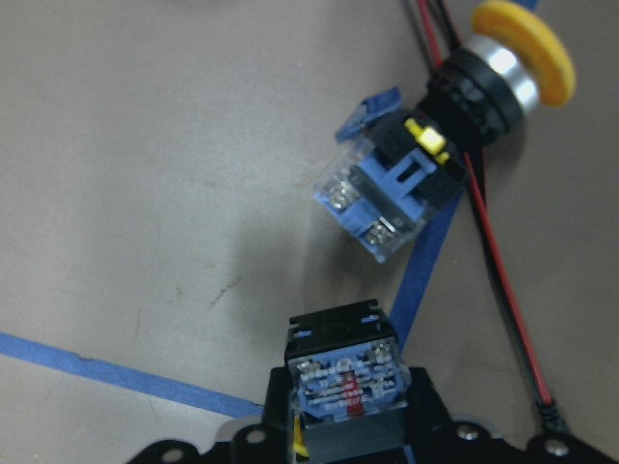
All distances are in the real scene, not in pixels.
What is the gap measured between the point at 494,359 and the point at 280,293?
0.298 feet

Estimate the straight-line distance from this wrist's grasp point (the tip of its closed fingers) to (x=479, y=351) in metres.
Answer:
0.060

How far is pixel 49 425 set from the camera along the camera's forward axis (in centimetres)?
19.3

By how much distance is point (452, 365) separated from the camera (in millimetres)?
183

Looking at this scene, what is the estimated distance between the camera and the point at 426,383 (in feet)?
0.469

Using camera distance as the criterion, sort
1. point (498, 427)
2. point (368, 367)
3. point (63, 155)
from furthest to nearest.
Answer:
point (498, 427) > point (63, 155) > point (368, 367)

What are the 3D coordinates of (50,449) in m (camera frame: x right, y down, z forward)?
(-0.115, 0.095, 0.196)

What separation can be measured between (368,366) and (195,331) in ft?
0.257

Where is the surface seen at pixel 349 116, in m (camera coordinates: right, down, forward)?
(0.013, -0.041, 0.158)

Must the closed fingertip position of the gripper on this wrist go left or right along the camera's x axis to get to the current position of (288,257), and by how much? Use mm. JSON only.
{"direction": "left", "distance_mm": 21}

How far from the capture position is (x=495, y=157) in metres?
0.161

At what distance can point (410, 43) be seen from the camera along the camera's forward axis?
15.2cm

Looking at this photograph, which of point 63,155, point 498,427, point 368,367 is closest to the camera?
point 368,367

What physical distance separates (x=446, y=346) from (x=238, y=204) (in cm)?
10.0

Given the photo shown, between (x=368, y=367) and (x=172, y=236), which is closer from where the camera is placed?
(x=368, y=367)

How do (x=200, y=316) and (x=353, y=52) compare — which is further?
(x=200, y=316)

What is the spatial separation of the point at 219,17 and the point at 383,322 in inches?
4.53

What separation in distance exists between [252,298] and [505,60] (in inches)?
4.66

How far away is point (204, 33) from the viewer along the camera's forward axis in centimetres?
15.2

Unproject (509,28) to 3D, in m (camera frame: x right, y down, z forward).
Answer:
(0.053, -0.055, 0.120)

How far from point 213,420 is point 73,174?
0.115 m

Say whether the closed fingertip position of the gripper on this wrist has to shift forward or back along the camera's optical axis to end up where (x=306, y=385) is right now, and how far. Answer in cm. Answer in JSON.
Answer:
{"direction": "back", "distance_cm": 2.4}

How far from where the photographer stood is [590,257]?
0.170 meters

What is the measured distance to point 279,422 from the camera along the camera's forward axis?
121mm

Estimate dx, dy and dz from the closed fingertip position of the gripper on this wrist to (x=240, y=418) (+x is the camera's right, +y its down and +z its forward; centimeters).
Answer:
(-4.3, 2.0, 2.9)

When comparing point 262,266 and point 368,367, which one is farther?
point 262,266

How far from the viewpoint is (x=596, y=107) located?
156mm
